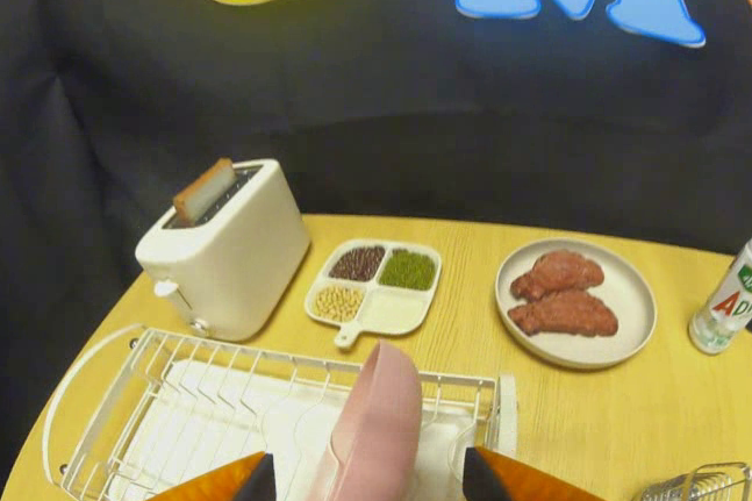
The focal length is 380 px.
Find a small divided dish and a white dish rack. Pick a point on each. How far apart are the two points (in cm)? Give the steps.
Small divided dish: pixel (391, 308), depth ≈ 46.1 cm
White dish rack: pixel (209, 401), depth ≈ 39.1 cm
Difference in the image plane ≈ 23.9 cm
Depth difference = 46.1 − 39.1 = 7.0 cm
Straight-line distance = √(difference in the image plane² + depth difference²) = √(23.9² + 7.0²) = 24.9 cm
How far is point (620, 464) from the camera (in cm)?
27.6
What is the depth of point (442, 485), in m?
0.292
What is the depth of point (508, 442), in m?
0.197
